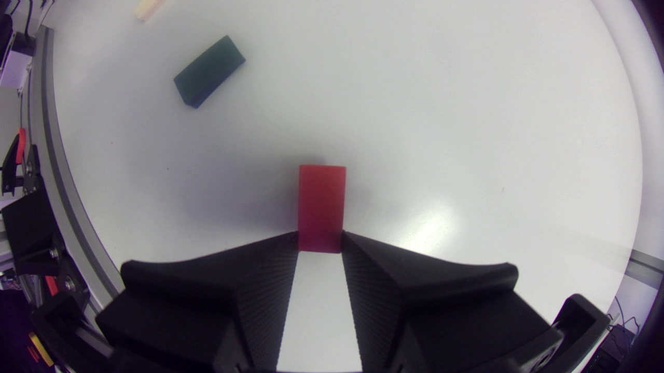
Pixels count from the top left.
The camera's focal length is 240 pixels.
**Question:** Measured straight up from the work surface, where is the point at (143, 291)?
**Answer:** 8.5 centimetres

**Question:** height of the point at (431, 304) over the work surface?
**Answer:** 7.9 centimetres

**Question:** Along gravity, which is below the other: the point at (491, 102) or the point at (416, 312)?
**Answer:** the point at (491, 102)

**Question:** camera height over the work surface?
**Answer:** 12.6 centimetres

